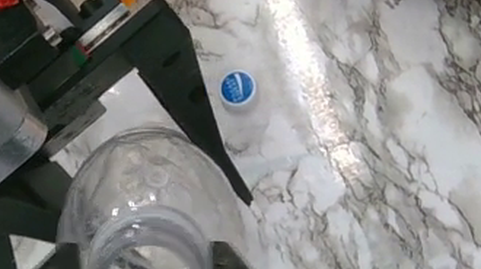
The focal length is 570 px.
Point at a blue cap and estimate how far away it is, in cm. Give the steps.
Position in the image: (239, 86)
Edge pixels: (238, 71), (238, 108)
Size in pixels = 108 - 71 = 37 px
Real size: about 2.8 cm
Distance from the camera = focal length * real size / size in pixels = 570 * 2.8 / 37 = 43.1 cm
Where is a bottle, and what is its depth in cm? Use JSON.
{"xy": [147, 199], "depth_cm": 15.3}
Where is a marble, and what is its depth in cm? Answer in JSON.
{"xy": [433, 156], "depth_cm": 40.9}
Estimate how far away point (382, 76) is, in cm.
42.3
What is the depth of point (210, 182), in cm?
17.8
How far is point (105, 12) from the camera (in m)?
0.20
